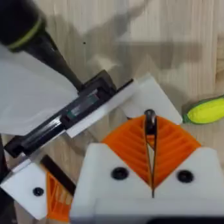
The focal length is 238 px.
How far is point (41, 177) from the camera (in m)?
0.224
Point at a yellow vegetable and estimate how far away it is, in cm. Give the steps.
Pixel: (211, 109)
Opposite edges: (207, 99), (212, 121)
Size in the image = √((212 − 207)² + (121 − 99)²) = 23 px
Real size ≈ 3.8 cm
Depth = focal length × real size ÷ size in the image = 238 × 3.8 ÷ 23 = 39.3 cm
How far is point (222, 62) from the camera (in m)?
0.390
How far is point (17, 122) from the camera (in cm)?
16.8
